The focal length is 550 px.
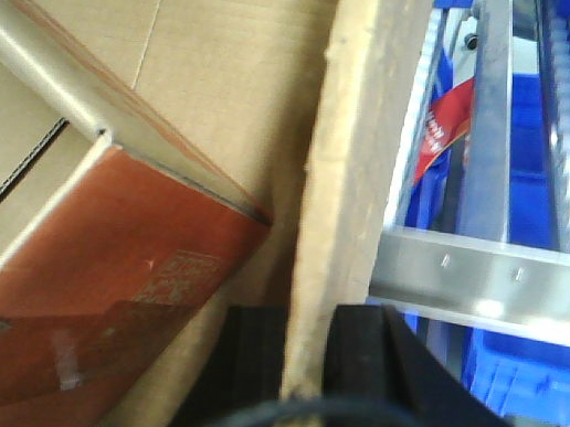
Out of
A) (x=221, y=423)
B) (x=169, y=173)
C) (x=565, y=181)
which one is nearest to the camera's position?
(x=221, y=423)

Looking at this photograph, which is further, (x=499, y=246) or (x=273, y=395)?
(x=499, y=246)

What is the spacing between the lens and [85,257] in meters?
0.144

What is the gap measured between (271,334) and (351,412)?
23 millimetres

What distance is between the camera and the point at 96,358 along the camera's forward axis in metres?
0.201

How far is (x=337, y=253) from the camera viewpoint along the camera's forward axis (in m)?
0.103

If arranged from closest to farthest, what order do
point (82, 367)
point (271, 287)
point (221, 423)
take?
point (221, 423) < point (82, 367) < point (271, 287)

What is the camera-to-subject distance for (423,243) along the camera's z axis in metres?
0.415

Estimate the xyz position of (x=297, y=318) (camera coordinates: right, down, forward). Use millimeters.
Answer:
(2, 18, 95)

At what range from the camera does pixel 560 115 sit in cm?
57.3

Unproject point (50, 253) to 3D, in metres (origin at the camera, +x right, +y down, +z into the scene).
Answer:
(-0.055, 0.009, 0.132)

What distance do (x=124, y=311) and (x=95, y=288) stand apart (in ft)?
0.097

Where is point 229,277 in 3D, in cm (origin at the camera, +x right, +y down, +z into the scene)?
(-2.7, 3.1, 27.1)

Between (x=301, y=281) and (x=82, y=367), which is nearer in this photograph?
(x=301, y=281)

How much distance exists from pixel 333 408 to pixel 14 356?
108mm

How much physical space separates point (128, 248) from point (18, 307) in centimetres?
3.2

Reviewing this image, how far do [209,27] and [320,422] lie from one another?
10.48 inches

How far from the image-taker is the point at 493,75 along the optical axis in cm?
54.6

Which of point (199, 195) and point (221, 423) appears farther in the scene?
point (199, 195)

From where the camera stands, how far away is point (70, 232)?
5.20 inches

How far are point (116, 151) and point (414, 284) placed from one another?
0.338 meters

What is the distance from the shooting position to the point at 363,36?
0.098 meters

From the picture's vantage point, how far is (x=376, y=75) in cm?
11.0
